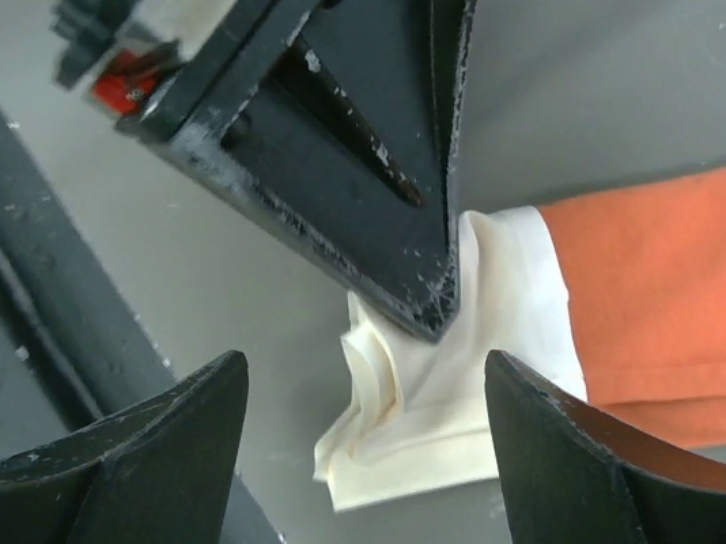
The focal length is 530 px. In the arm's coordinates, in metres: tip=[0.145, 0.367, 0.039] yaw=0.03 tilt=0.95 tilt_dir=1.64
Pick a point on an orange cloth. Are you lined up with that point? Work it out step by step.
Orange cloth: pixel (688, 272)
Going straight down, the gripper lands at: (365, 363)
Error right in the image: about 0.096 m
Error up in the image: about 0.027 m
Image right, in the arm's axes = (cos(yaw), sin(yaw)) = (cos(0.03), sin(0.03)) = (1.000, 0.030)
Image up, in the arm's axes = (-sin(yaw), cos(yaw)) = (-0.030, 1.000)
Move = error right * image right + error up * image up = 0.096 * (1.000, 0.030) + 0.027 * (-0.030, 1.000) = (0.095, 0.030) m
Target = tip + move = (0.145, 0.367) + (0.095, 0.030) = (0.240, 0.397) m
Distance to move = sqrt(0.095^2 + 0.030^2) = 0.100 m
Lined up (within 0.02 m)? 0.100 >= 0.02, so no
